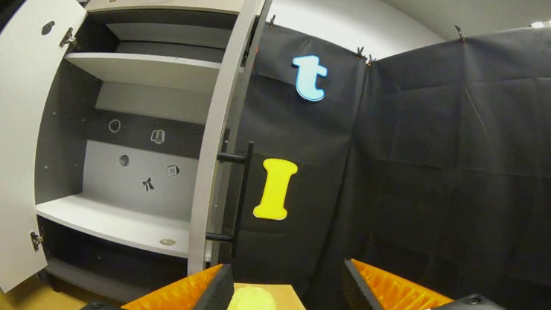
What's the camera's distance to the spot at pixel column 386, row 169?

Around 40.8 in.

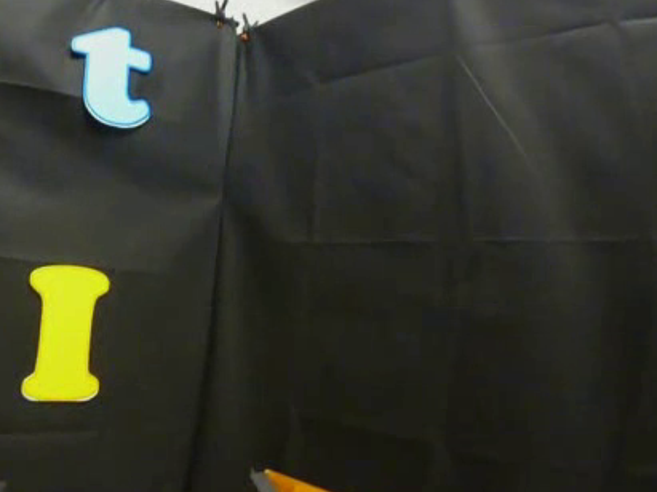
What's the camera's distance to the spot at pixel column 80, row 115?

Around 41.2 in.

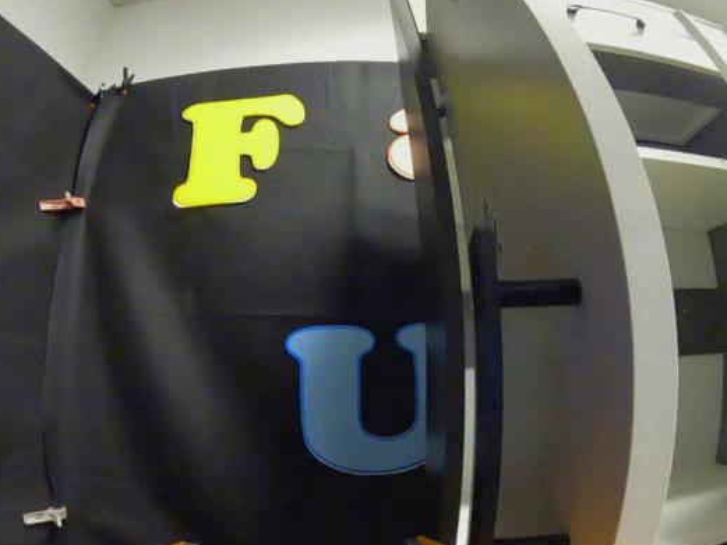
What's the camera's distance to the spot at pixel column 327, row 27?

Around 41.8 in.

